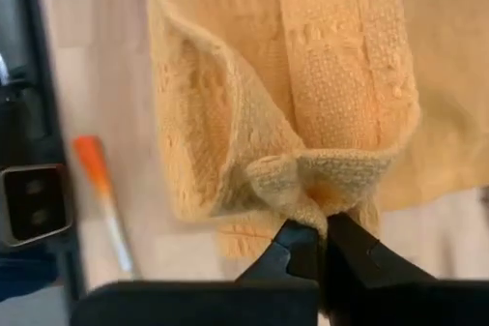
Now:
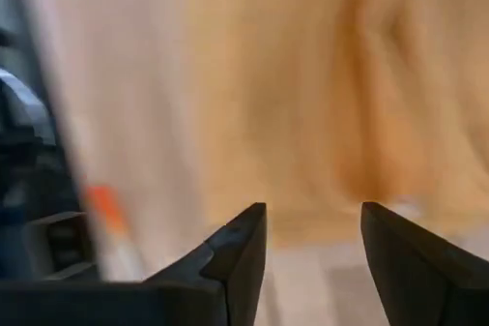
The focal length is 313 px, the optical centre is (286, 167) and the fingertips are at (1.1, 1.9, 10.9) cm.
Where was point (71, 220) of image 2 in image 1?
[44, 172]
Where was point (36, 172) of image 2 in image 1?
out of view
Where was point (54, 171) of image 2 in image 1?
[30, 111]
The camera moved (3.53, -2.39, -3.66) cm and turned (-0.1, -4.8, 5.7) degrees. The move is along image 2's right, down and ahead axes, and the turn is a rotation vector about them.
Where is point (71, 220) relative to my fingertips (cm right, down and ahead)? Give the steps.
Same point in image 1: (44, 172)
Lens distortion: small
With the camera's turn undone = (44, 172) rotated by (0.1, 4.8, -5.7) degrees = (85, 193)
Parallax in y = 193 − 220 = -27 px
Pixels from centre = 193 − 167 = 26 px
Depth = (focal length × move down − pixels from centre × move ahead) ÷ parallax = (313 × (-2.39) − 26 × (-3.66)) ÷ (-27) = (-748.07 − (-95.16)) ÷ (-27) = -652.91 ÷ (-27) = 24.2 cm
Right of the camera ≈ -16.8 cm
Down from the camera ≈ 4.1 cm
From the fingertips = (right, down, depth) − fingertips = (-16.8, 4.1, 24.2) − (1.1, 1.9, 10.9) = (-17.9, 2.2, 13.3) cm
Would the fingertips close on that exact spot? no
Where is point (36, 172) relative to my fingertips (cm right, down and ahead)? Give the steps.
Same point in image 1: out of view, so can't triangulate
Estimated depth ≈ 23.9 cm
Right of the camera ≈ -19.3 cm
Down from the camera ≈ 0.4 cm
From the fingertips = (right, down, depth) − fingertips = (-19.3, 0.4, 23.9) − (1.1, 1.9, 10.9) = (-20.4, -1.5, 13.0) cm
Would the fingertips close on that exact spot? no
